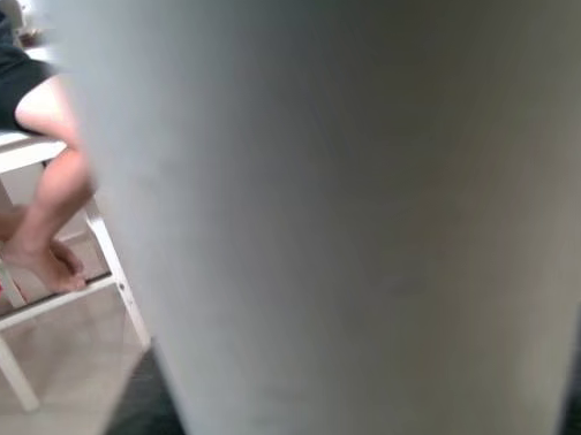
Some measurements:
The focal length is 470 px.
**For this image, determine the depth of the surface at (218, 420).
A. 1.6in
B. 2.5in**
B

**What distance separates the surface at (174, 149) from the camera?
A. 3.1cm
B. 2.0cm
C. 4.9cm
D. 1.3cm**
C

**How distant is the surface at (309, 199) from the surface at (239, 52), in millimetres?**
16mm

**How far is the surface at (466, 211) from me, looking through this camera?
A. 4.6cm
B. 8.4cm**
A

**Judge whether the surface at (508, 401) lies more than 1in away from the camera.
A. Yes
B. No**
A

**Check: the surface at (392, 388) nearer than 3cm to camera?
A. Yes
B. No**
B

